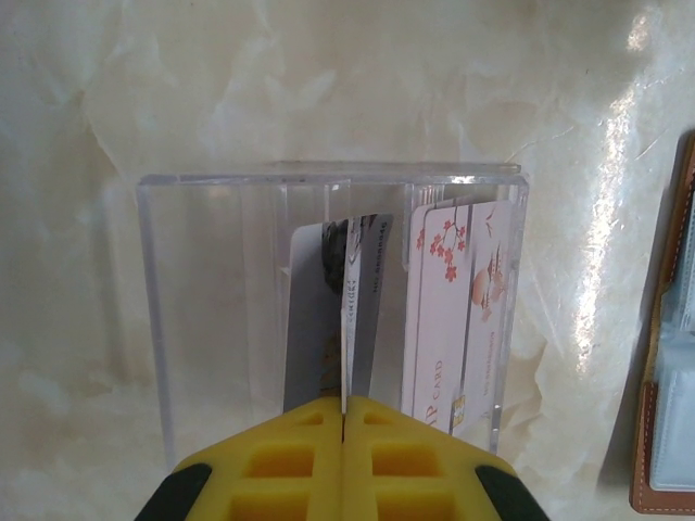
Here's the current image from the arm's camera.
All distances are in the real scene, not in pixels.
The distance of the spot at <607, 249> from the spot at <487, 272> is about 2.2 inches.
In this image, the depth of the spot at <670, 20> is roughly 5.7 inches.
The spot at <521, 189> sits 6.3 inches from the camera.
